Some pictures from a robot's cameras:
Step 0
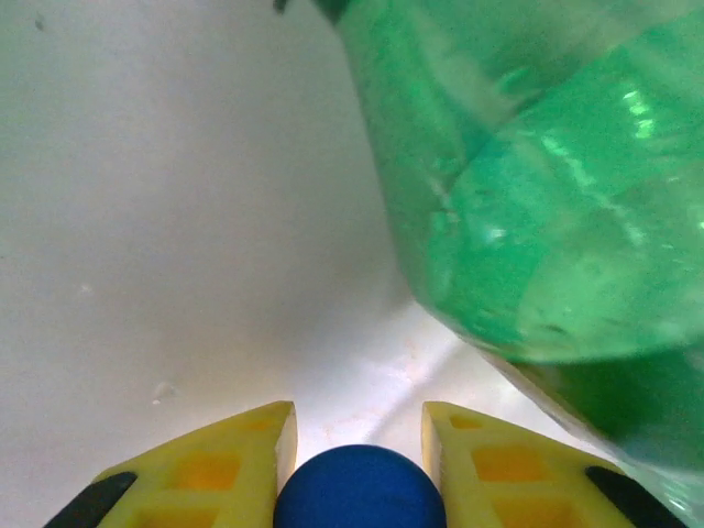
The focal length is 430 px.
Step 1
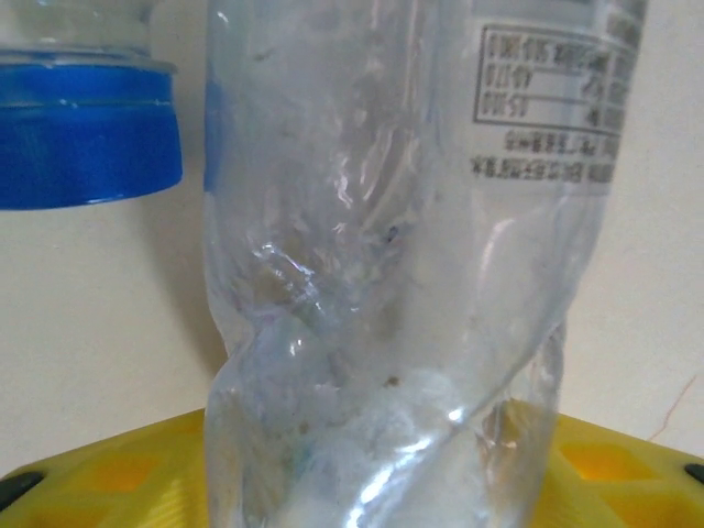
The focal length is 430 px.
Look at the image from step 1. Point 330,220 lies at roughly 90 millimetres from the camera.
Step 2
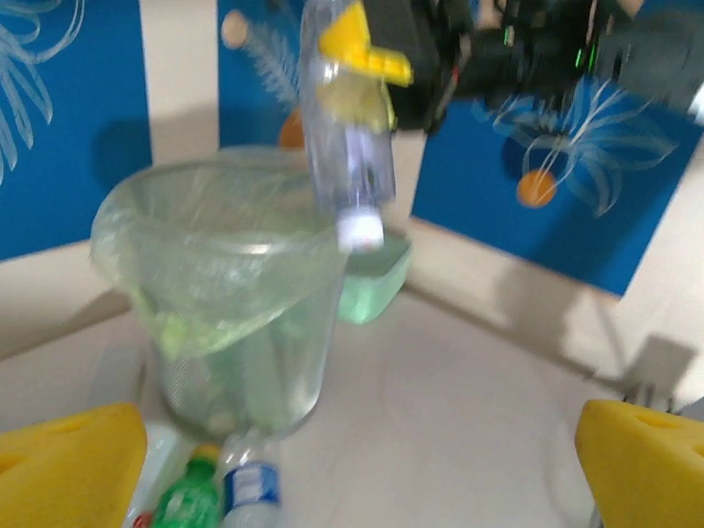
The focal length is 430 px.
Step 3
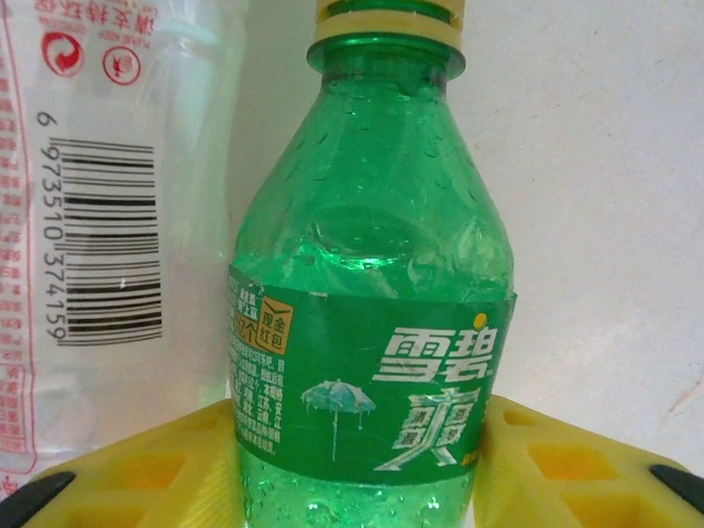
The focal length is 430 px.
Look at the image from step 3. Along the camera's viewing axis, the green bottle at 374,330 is 70 millimetres out.
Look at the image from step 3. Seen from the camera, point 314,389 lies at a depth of 72 millimetres.
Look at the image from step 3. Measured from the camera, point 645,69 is 121 millimetres away.
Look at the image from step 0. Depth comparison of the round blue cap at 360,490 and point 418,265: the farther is point 418,265.
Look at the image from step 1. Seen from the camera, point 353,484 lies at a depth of 65 millimetres.
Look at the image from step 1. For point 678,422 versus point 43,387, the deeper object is point 678,422.
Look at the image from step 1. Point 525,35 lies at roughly 91 millimetres from the camera.
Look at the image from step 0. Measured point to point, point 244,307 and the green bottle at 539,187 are 66 millimetres apart.
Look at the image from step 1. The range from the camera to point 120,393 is 101 millimetres.
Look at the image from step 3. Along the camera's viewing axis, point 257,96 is 119 millimetres out.
